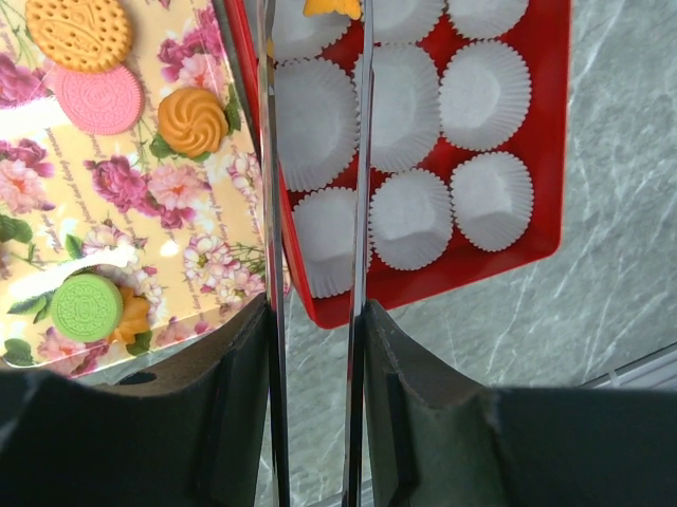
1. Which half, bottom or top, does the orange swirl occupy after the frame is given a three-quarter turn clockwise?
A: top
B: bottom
B
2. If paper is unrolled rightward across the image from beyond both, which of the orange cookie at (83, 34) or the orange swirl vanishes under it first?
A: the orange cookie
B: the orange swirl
A
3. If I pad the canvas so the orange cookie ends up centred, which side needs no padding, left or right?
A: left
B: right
B
